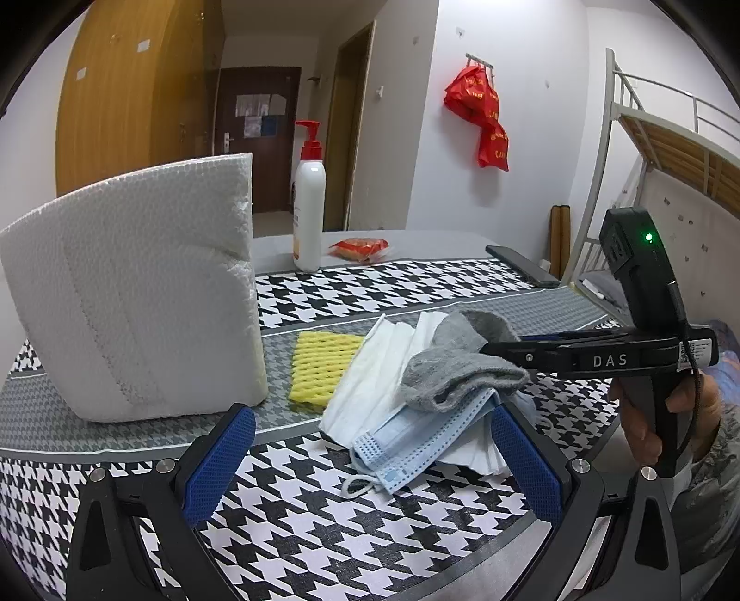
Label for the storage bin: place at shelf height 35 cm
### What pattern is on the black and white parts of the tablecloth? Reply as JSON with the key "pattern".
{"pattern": "houndstooth"}

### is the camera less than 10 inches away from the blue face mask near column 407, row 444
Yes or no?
Yes.

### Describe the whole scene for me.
A table in a room holds a large white foam piece, a pump bottle, a small packet, a yellow foam net and a pile of soft items including a face mask and grey fabric. A person's hand on the right holds a black gripper device over the pile. Behind the table are tall wooden cupboards, a door, red bags hanging on the wall and a metal-framed bunk bed.

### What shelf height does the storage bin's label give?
The label gives a shelf height of 35 cm.

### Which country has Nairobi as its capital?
Kenya

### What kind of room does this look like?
A dormitory-style room with a bunk bed

